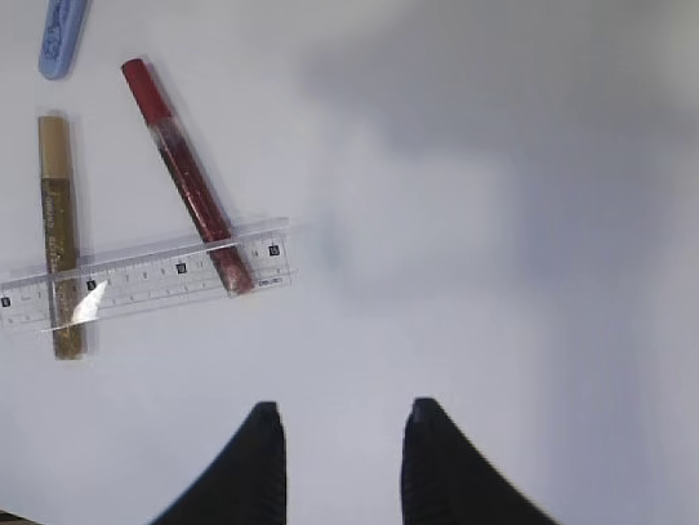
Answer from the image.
Operator: To tap the blue handle on the edge nearest to the gripper, which edge should the gripper aim for, left or right as seen by the camera?
[a] left [b] right
Robot: [b]
Operator: If the gripper needs to retreat from the blue handle, does it go left or right from the camera's viewpoint?
[a] right [b] left
Robot: [a]
